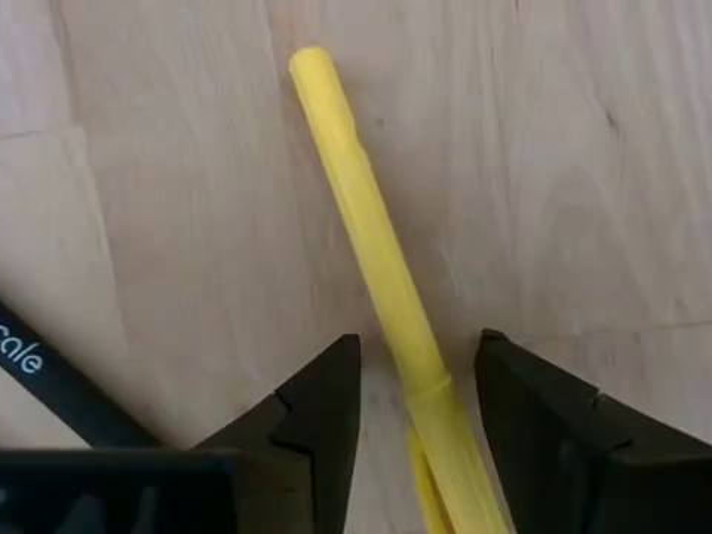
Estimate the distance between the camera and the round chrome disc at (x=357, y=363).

This image doesn't seem to have a round chrome disc in it.

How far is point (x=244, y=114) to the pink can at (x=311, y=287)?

I'd need a view that shows the pink can, and this one doesn't.

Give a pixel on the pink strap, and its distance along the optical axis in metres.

I can't spot any pink strap.

